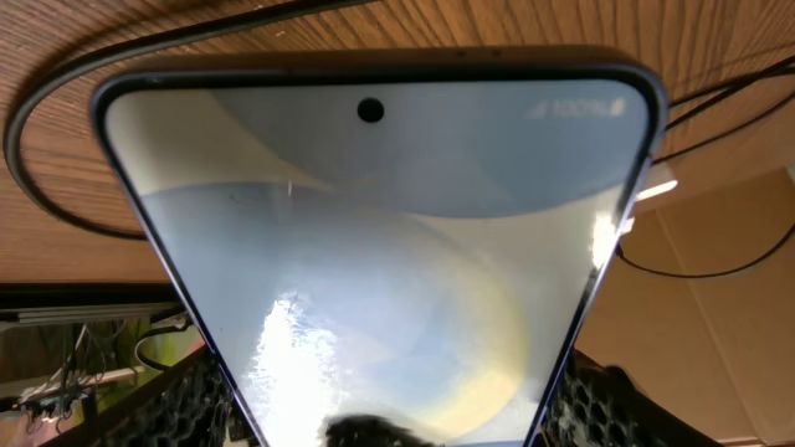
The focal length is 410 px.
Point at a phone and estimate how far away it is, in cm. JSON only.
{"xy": [381, 193], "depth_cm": 6.6}
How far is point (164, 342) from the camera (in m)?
0.429
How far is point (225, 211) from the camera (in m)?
0.068
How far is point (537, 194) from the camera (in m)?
0.066
